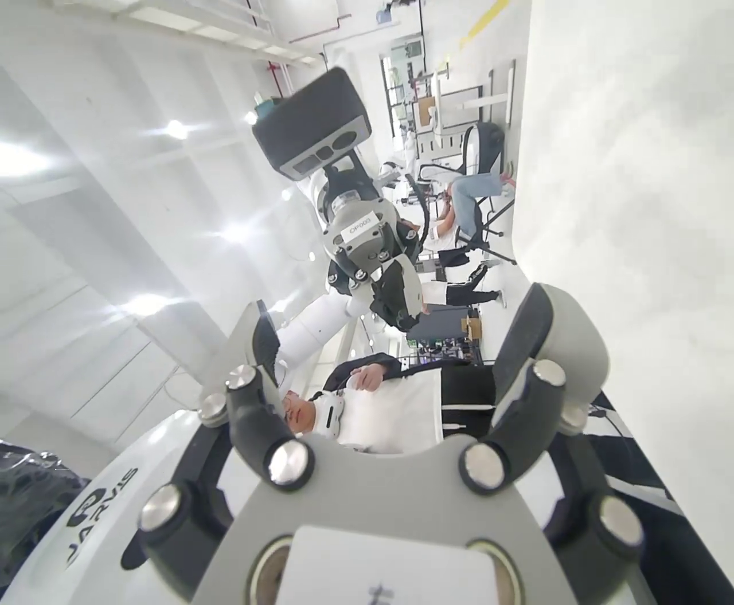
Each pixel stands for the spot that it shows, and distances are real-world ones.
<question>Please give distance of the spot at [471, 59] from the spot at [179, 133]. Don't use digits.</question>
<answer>Four hundred fifty-six centimetres.</answer>
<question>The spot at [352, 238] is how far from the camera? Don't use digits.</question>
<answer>Twenty-two centimetres.</answer>
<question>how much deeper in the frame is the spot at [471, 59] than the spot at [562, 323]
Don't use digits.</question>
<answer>Three hundred forty-two centimetres.</answer>
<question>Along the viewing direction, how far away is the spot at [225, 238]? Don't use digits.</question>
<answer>Four hundred fifty-three centimetres.</answer>
